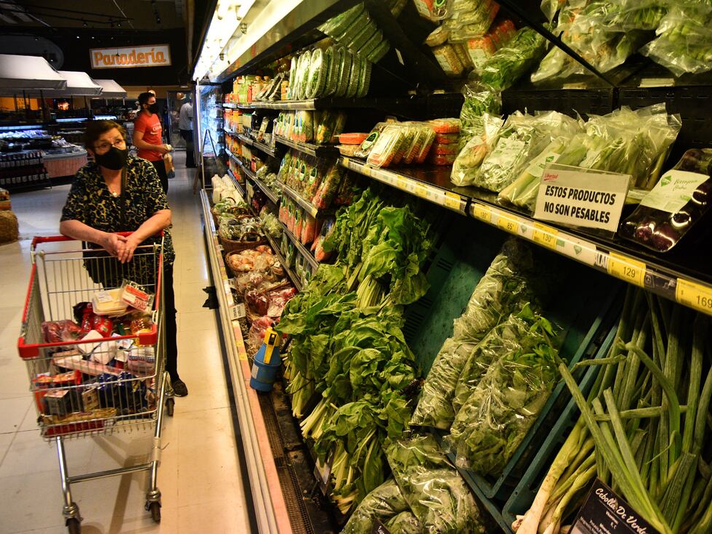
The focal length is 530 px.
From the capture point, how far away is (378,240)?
2.24 m

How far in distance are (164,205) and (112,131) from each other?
45cm

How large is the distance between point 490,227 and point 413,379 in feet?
2.30

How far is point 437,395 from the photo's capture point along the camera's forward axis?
162cm

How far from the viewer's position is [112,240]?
257 cm

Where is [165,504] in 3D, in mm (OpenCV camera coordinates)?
(-927, 1154, 2570)

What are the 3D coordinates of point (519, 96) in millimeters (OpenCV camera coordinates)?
(640, -670, 2081)

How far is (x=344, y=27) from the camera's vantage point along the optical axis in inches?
102

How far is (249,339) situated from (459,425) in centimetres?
242

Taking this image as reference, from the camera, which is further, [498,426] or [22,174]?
[22,174]

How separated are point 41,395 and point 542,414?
1.87m

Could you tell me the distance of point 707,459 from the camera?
3.47 feet

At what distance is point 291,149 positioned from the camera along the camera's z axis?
14.6 ft

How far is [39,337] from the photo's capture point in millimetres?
2371

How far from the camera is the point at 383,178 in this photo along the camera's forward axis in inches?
83.1

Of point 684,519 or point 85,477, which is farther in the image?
point 85,477

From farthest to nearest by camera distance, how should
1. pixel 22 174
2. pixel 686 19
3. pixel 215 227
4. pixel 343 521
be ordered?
pixel 22 174 → pixel 215 227 → pixel 343 521 → pixel 686 19

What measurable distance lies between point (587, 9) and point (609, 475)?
1.25m

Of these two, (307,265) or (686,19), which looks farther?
(307,265)

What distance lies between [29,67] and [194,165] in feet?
16.2

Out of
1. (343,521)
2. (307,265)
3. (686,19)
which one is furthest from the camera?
(307,265)

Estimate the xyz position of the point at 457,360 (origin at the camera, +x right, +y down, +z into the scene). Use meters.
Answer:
(0.31, 0.29, 1.62)

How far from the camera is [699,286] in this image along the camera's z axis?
2.71ft
